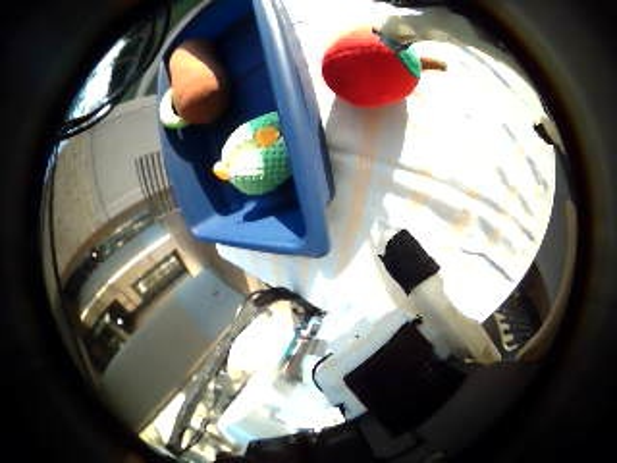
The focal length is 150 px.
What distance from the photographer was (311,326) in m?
0.552

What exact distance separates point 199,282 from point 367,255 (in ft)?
14.318

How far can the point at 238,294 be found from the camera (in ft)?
10.336

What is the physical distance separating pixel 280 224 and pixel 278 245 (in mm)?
36

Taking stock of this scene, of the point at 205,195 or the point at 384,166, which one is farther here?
the point at 205,195

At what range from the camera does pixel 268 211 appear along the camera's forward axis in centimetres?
19.7

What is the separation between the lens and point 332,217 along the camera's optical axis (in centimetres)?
19.5

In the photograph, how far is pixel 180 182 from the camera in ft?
0.591

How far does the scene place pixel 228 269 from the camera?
104.96 inches

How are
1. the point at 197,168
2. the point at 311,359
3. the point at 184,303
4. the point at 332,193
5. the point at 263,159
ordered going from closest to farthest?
the point at 263,159
the point at 332,193
the point at 197,168
the point at 311,359
the point at 184,303

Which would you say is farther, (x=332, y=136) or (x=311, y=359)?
(x=311, y=359)

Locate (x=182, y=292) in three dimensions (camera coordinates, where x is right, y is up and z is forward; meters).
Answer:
(-3.205, -1.630, 2.760)

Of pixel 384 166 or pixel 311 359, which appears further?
pixel 311 359

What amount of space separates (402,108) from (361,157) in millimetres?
68

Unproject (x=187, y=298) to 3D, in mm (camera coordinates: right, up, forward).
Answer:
(-2963, -1722, 2707)

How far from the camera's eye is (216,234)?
6.89 inches

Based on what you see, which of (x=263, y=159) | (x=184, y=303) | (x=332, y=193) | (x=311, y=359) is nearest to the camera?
(x=263, y=159)

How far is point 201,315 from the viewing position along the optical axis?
252.0cm

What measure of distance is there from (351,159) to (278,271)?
266mm

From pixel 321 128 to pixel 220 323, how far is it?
12.420 feet

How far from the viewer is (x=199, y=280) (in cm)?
315.8

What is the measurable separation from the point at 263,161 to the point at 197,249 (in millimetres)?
4020

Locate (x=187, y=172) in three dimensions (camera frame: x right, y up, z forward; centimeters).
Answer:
(-19.9, 9.1, 18.8)
